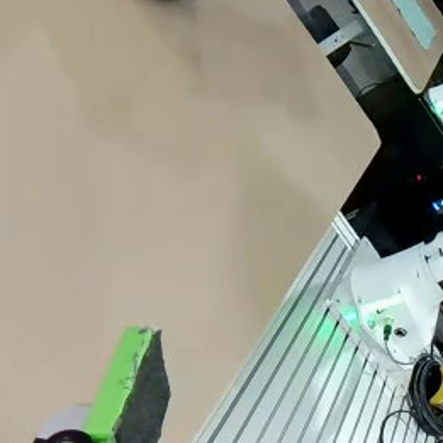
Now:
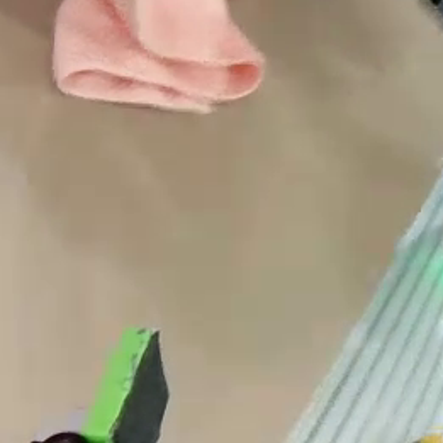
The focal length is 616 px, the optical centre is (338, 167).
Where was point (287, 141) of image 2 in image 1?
[185, 180]
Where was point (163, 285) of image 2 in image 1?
[51, 311]
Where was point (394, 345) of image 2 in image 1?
[269, 397]
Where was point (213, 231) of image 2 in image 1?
[104, 261]
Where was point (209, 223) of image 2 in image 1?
[102, 252]
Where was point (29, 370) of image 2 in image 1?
out of view
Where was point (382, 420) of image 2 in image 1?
out of view
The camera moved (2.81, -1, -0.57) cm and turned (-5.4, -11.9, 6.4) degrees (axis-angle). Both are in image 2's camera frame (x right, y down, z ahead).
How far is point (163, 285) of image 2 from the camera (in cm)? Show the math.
In image 1: (51, 311)
Lens distortion: too large to triangulate
Depth by eye ≈ 50.8 cm
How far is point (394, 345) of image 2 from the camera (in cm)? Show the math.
In image 1: (269, 397)
Lens distortion: too large to triangulate
Depth by eye ≈ 84.2 cm
